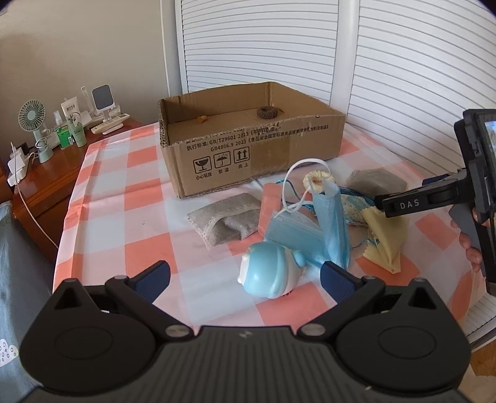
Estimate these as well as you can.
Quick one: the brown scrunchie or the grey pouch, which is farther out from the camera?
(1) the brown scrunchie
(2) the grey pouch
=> 1
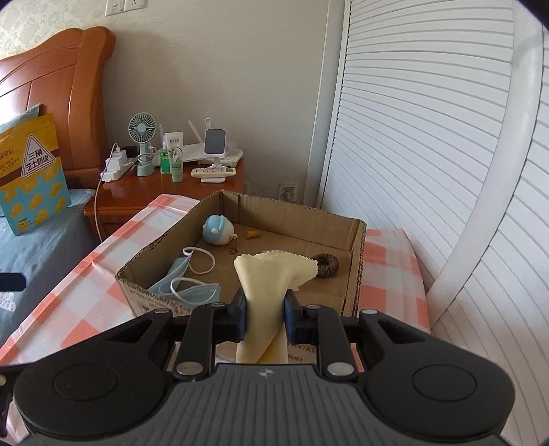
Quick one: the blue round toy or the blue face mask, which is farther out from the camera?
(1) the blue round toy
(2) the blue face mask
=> 1
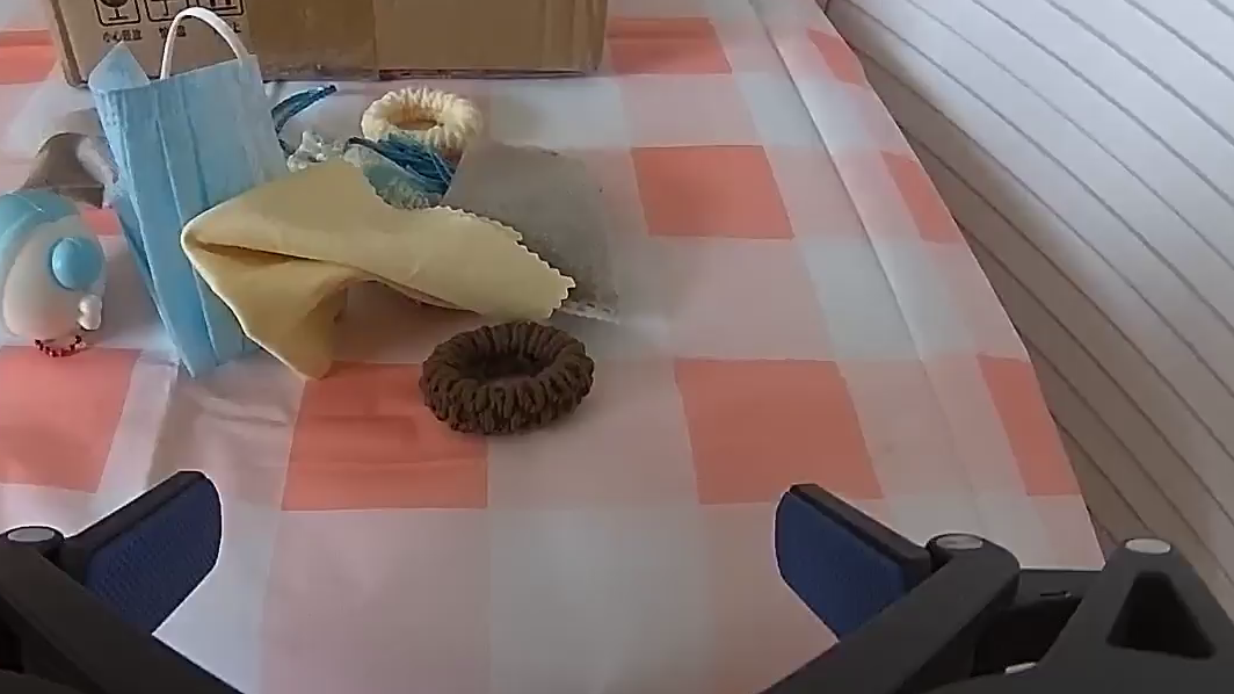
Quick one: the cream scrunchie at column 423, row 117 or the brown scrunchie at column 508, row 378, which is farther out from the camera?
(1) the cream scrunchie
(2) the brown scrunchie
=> 1
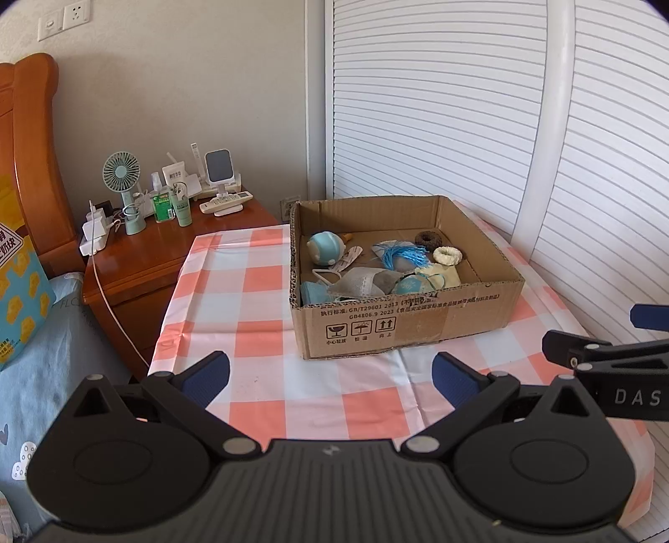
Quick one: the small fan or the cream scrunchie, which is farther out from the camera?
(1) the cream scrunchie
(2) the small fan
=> 2
